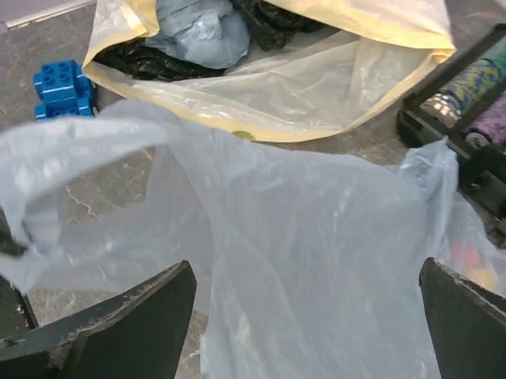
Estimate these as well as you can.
- How far must the fingertips go to be at the trash bag at (306, 230)?
1: 0.531 m
2: 0.117 m
3: 0.249 m
- 3
